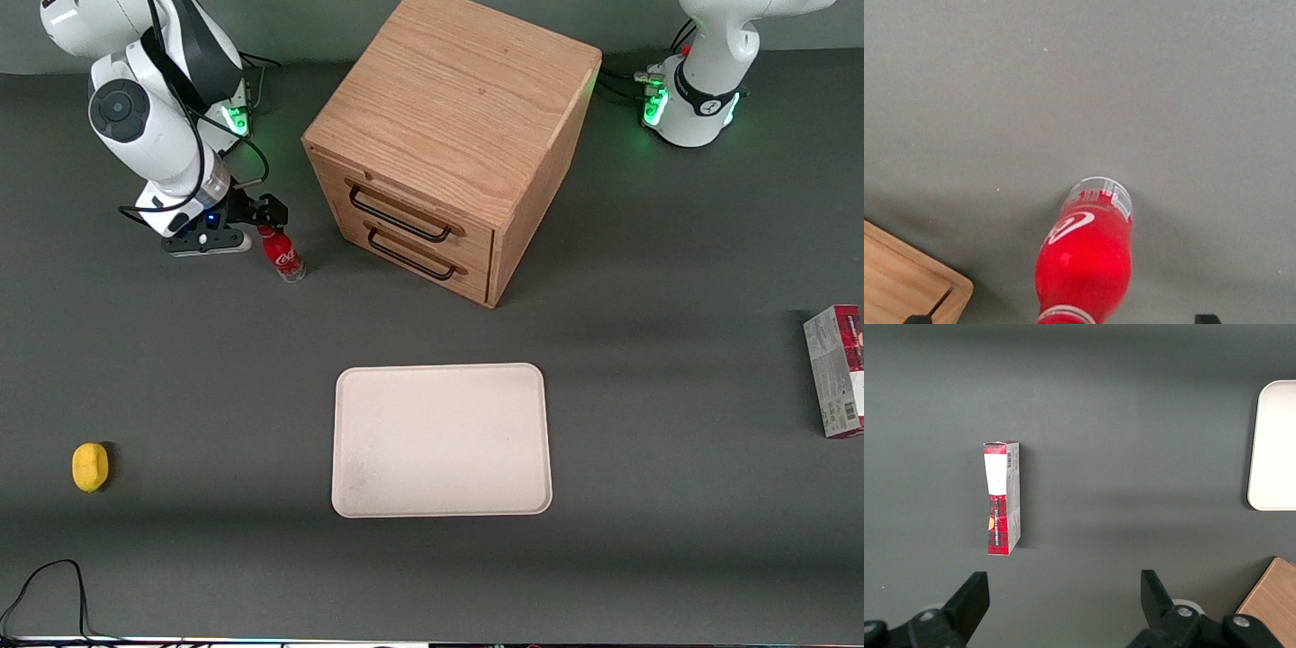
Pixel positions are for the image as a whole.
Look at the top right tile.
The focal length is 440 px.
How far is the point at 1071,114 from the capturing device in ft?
1.08

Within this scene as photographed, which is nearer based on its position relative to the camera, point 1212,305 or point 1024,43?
point 1024,43

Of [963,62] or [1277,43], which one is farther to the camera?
[963,62]

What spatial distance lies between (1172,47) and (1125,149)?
80mm

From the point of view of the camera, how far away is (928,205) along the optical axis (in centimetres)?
35.9

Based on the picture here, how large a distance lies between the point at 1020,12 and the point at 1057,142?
96 mm

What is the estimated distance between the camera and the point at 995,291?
14.63 inches

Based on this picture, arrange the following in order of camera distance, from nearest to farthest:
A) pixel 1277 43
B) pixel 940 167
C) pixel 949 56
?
1. pixel 1277 43
2. pixel 949 56
3. pixel 940 167

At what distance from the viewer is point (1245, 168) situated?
0.33 metres

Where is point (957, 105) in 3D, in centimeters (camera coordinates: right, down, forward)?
(-9.2, -4.2, 33.7)

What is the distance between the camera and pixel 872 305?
285 mm

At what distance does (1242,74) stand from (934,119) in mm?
230

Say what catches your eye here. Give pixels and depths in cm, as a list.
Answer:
- bottle (1084, 286): 20.4 cm

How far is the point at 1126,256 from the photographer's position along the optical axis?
0.23 meters

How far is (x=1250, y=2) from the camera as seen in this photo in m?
0.30

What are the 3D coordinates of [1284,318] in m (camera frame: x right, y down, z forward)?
(0.166, 0.127, 0.352)

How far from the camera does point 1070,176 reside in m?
0.34

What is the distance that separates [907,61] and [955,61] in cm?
3.7
